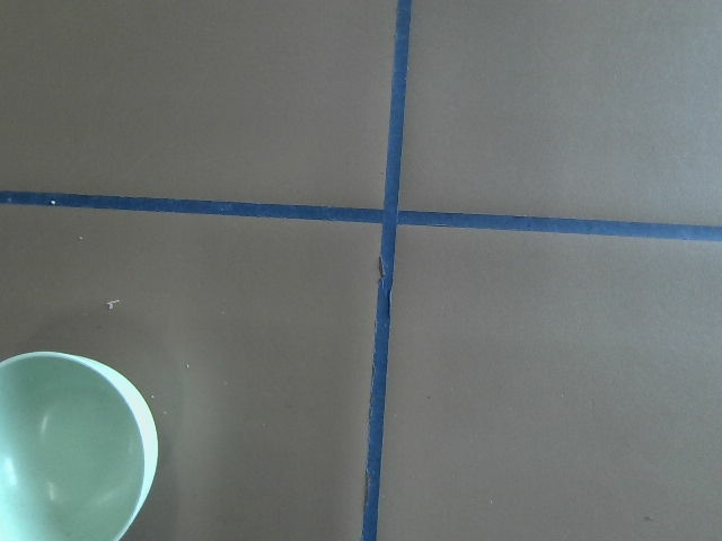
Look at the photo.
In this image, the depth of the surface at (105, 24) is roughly 15.4 in.
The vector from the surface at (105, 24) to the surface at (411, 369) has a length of 13.5 in.
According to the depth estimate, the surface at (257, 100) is 14.9 in from the camera.
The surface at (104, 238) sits 15.1 in from the camera.
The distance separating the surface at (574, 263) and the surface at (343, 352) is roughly 6.7 in.
